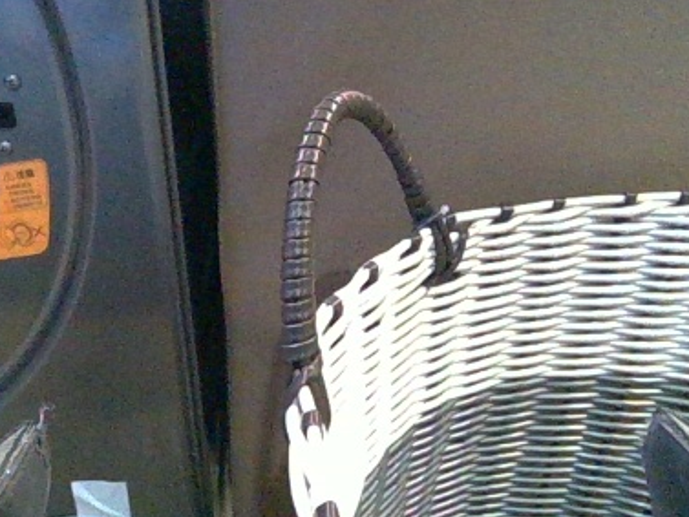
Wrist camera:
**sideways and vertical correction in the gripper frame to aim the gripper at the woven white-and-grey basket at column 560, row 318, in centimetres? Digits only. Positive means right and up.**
15.6, -15.9

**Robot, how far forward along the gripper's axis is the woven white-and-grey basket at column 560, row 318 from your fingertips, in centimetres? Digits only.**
26.6

